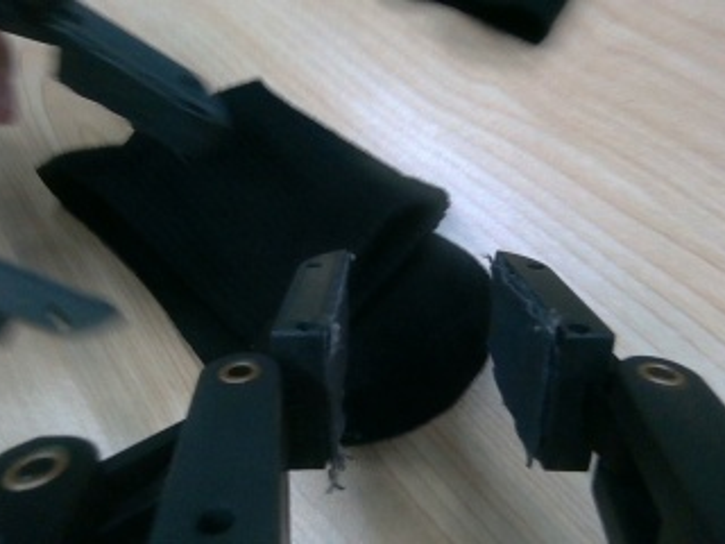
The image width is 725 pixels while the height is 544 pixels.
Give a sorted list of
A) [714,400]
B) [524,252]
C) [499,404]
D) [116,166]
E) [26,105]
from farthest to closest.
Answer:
[26,105], [116,166], [524,252], [499,404], [714,400]

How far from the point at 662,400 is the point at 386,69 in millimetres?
170

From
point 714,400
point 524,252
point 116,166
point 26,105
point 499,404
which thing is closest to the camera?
point 714,400

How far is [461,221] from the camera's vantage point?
0.163 meters

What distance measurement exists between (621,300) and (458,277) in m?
0.053

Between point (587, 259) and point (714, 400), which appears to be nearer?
point (714, 400)

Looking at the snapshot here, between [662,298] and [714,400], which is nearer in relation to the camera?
[714,400]

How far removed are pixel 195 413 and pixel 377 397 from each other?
2.61 inches

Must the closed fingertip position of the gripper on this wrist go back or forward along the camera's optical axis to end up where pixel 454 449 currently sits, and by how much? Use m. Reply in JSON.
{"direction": "forward", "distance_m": 0.020}

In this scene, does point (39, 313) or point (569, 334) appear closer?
point (569, 334)

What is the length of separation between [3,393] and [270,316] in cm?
8.7

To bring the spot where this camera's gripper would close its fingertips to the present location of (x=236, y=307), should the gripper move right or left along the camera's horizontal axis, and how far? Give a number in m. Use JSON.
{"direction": "left", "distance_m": 0.048}

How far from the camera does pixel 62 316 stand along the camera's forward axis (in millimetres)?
101

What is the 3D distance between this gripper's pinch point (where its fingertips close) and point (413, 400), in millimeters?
27

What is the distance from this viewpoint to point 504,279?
9.3cm

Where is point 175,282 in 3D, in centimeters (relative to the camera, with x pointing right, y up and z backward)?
(-6.0, -0.3, -16.0)

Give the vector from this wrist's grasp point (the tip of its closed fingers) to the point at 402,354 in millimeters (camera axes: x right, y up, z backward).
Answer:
(-1, -14, -12)

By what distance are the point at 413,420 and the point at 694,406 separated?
0.074 metres

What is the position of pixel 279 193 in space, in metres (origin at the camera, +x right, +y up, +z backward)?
(-0.027, 0.026, -0.164)

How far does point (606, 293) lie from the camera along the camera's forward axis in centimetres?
14.8

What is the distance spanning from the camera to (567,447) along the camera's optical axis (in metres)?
0.076

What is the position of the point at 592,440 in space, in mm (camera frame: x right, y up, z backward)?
(35, -25, -73)

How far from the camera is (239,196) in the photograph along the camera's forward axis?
0.169 metres

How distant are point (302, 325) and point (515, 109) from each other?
0.471ft

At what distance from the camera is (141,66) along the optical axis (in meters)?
0.115

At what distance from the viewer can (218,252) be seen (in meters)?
0.162

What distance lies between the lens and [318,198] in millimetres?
158
